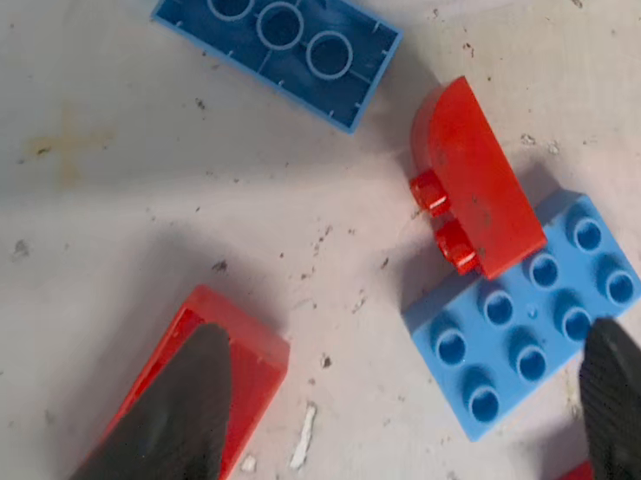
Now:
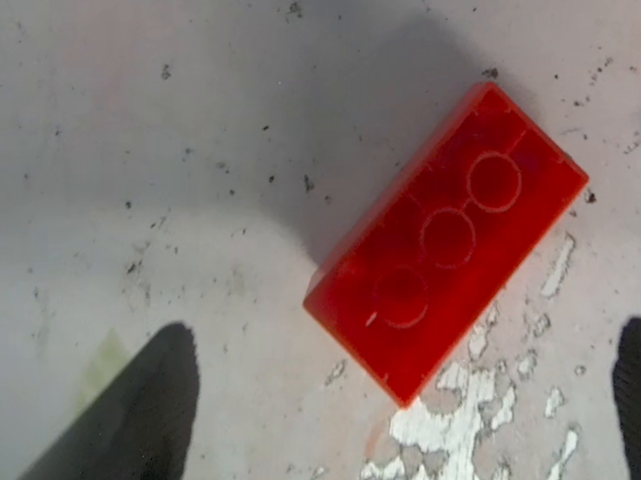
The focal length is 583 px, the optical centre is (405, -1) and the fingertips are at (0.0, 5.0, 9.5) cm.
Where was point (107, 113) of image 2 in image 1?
out of view
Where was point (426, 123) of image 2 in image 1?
[157, 331]
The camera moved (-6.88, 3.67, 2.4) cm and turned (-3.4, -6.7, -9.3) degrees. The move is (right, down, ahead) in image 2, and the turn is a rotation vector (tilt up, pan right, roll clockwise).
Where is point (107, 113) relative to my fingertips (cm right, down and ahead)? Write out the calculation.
Same point in image 1: out of view, so can't triangulate
Depth ~ 15.1 cm
Right of the camera ~ -7.7 cm
Down from the camera ~ 2.7 cm
From the fingertips = (right, down, depth) - fingertips = (-7.7, 2.7, 15.1) - (0.0, 5.0, 9.5) = (-7.7, -2.3, 5.6) cm
If I closed now, would that point be between the fingertips? no
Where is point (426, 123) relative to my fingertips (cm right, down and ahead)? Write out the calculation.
Same point in image 1: (157, 331)
Lens distortion: small
Without the rotation = (157, 331) rotated by (3.4, 6.7, 9.3) degrees = (196, 238)
Disparity in x = 196 - 426 = -230 px
Pixels from centre = 196 - 405 = -209 px
Depth = (focal length * move right - pixels from centre * move ahead) / disparity = (583 * (-6.88) - (-209) * 2.4) / (-230) = (-4011.04 - (-501.6)) / (-230) = -3509.44 / (-230) = 15.3 cm
Right of the camera ~ 0.6 cm
Down from the camera ~ 3.0 cm
From the fingertips = (right, down, depth) - fingertips = (0.6, 3.0, 15.3) - (0.0, 5.0, 9.5) = (0.6, -2.0, 5.8) cm
If I closed now, would that point be between the fingertips? no
